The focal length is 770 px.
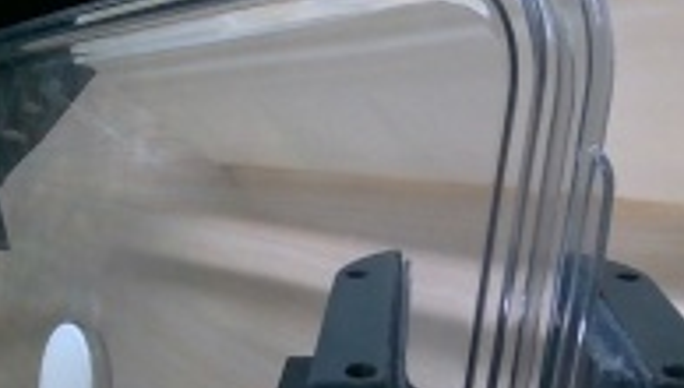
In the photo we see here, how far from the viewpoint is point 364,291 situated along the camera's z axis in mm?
96

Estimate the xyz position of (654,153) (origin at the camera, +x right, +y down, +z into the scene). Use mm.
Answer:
(68, -9, 163)

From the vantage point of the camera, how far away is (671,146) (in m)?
0.157

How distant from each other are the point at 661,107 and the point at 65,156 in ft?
0.755

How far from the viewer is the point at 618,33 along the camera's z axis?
0.136 metres

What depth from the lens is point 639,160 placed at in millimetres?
168

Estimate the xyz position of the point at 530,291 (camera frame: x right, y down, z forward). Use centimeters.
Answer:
(2.4, 1.2, 9.4)

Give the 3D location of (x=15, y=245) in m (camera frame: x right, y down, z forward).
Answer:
(-0.126, 0.021, 0.311)

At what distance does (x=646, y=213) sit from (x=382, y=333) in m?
0.125

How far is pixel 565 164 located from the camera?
0.099m

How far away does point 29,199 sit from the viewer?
309 millimetres

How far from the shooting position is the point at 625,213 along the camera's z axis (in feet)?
0.624

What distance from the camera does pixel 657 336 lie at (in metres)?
0.078

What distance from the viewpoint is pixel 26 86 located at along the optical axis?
308 mm
